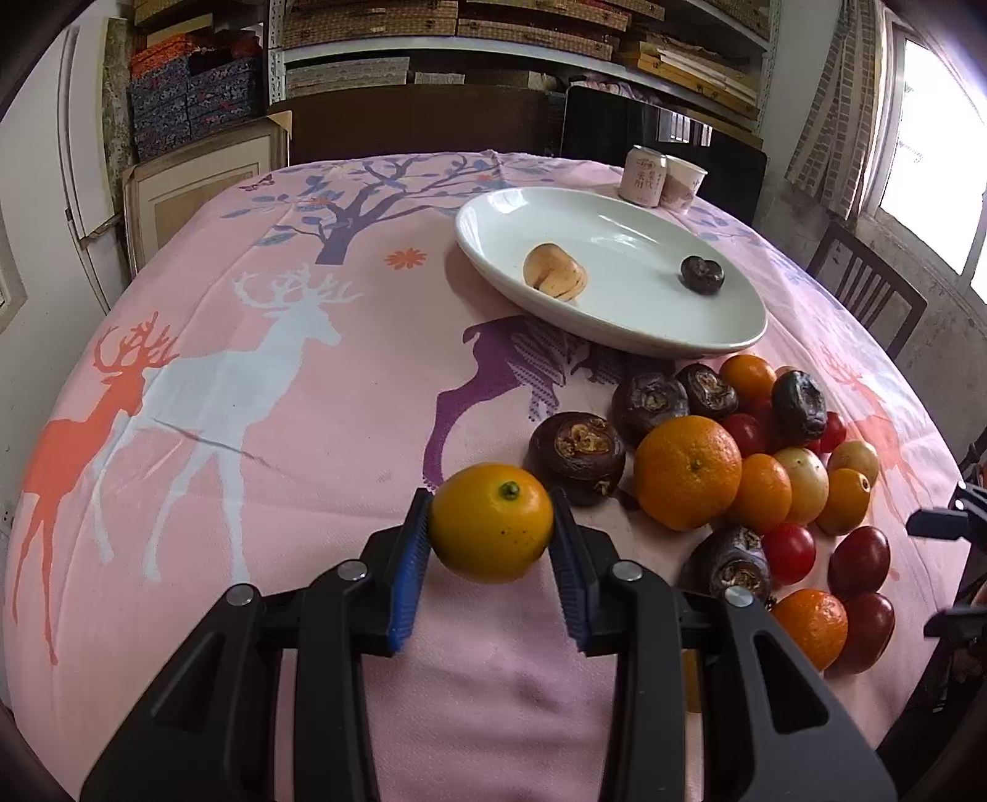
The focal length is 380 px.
Is the paper cup less or more of a hazard to an arm working on the left side of the view than to one on the right?
less
Relative to the tan fruit at 554,279, does the paper cup belong to the background or the foreground of the shot?
the background
